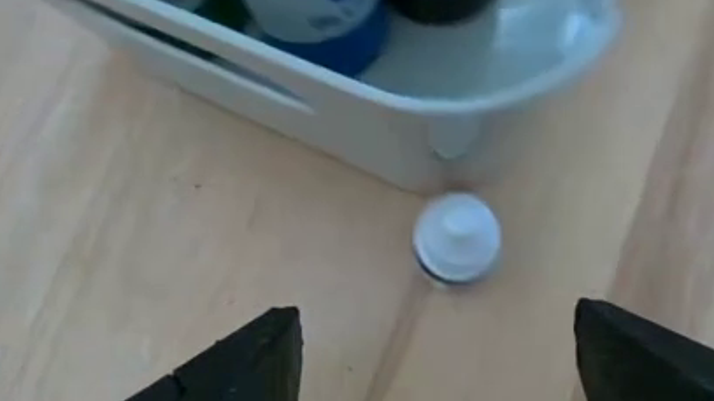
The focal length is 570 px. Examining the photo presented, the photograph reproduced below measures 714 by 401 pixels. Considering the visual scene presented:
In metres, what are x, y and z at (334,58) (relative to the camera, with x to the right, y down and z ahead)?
(-0.005, -0.035, 0.141)

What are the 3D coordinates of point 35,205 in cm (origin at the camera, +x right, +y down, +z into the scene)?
(-9.3, 0.2, 16.7)

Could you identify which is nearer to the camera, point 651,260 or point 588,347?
point 588,347

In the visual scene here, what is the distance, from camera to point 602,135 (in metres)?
0.149

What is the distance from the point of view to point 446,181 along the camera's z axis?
15.1cm

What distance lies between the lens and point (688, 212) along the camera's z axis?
0.465 ft

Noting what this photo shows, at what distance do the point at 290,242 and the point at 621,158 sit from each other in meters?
0.091

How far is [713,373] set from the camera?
71mm

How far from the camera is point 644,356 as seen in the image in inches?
3.13

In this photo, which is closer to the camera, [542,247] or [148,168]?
[542,247]

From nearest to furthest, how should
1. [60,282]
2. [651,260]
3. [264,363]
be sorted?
[264,363] < [651,260] < [60,282]

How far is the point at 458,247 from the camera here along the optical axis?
0.104 meters

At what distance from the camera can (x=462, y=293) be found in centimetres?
14.5

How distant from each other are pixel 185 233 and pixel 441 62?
0.281ft

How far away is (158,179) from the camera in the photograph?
0.538ft

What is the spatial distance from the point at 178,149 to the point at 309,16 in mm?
63

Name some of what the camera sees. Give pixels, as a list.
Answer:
- pale tray [413,133]

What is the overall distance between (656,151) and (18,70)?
18.7cm
